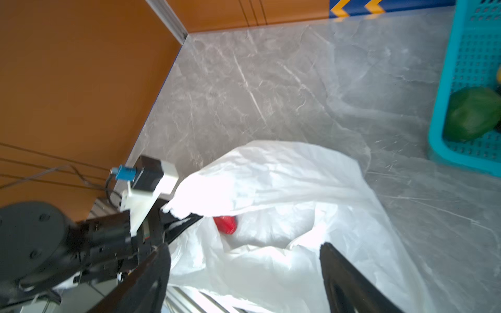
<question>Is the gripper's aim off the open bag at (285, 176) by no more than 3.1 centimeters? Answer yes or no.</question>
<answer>No.</answer>
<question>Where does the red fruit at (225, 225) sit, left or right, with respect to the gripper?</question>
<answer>The red fruit at (225, 225)? left.</answer>
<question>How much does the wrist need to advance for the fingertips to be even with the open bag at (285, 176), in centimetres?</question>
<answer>Roughly 9.1 centimeters.</answer>
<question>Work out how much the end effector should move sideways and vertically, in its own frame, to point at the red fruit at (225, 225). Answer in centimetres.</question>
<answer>It's 4.1 centimeters left and 23.3 centimeters down.</answer>
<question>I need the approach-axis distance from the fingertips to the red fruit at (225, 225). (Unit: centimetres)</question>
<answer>22.4 centimeters or so.</answer>
